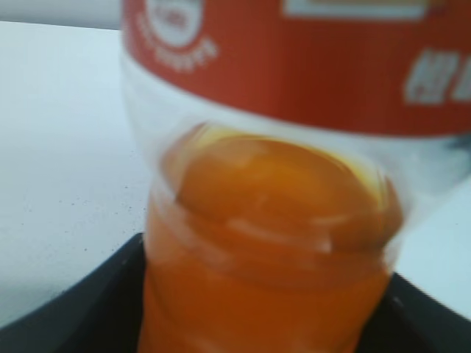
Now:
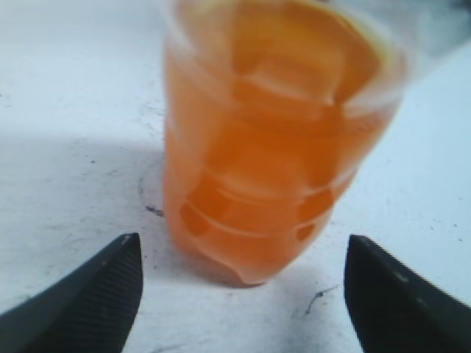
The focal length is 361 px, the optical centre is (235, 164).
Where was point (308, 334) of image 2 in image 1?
out of view
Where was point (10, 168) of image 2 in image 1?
out of view
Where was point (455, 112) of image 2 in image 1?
out of view
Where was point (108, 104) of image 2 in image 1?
[96, 248]
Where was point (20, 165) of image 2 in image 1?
out of view
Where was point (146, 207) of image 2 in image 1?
out of view
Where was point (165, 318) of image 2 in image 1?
out of view
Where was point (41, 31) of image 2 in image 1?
[43, 177]
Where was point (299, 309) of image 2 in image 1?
out of view
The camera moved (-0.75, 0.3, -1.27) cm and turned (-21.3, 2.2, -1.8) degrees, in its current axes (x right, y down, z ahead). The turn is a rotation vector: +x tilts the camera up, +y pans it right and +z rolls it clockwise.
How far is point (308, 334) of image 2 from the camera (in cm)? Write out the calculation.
Same point in image 1: out of view, so can't triangulate
Depth by eye: about 13.2 cm
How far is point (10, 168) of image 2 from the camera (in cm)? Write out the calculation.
Same point in image 1: out of view, so can't triangulate
Depth by eye: about 15.2 cm
